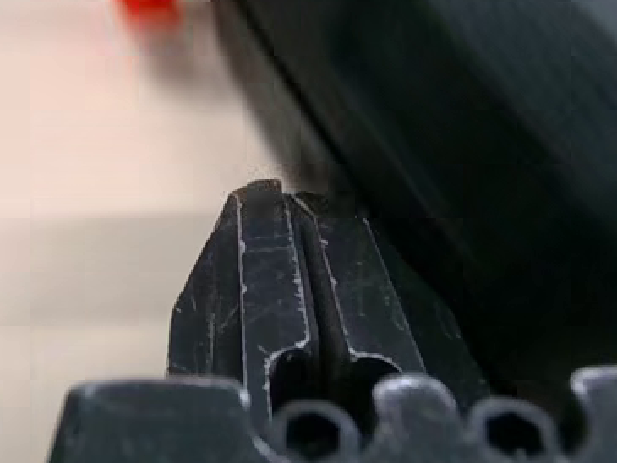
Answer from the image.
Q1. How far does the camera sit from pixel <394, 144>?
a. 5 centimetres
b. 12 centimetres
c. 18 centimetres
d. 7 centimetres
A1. d

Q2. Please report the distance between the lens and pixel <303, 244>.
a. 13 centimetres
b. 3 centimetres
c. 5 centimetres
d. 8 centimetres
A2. d

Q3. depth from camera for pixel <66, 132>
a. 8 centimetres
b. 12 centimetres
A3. b

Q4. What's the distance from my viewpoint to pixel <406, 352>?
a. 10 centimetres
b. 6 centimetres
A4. b

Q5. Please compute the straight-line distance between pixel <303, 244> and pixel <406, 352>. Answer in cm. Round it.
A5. 2 centimetres

